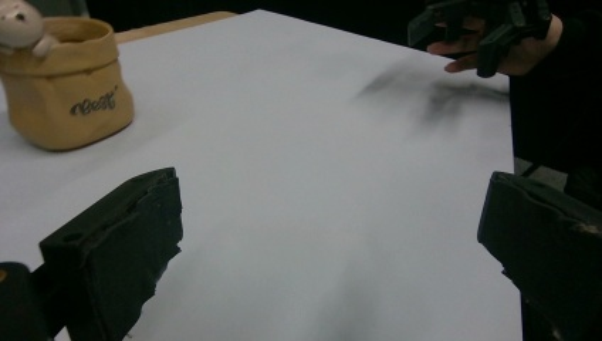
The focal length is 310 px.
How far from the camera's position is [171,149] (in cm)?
25.7

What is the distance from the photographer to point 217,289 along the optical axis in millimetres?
168

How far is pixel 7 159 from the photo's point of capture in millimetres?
226

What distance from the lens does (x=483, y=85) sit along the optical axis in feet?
1.517

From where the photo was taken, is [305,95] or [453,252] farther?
[305,95]

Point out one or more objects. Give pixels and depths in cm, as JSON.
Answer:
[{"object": "pot", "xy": [66, 81], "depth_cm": 21.3}]

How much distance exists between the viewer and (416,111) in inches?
14.43

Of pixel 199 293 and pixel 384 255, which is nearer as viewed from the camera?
pixel 199 293

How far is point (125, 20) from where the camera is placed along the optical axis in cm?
215.4

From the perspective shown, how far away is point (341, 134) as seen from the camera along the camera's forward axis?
0.307 meters

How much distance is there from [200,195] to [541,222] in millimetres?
198

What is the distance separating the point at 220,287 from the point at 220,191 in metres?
0.077

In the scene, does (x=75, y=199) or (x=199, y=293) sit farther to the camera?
(x=75, y=199)

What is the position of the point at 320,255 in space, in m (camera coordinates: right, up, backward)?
(0.012, -0.053, -0.194)

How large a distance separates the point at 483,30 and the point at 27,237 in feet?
1.567

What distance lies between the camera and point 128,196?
7.2 cm

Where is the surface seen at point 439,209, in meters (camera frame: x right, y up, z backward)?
(0.108, -0.030, -0.239)

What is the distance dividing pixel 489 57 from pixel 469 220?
16.2cm
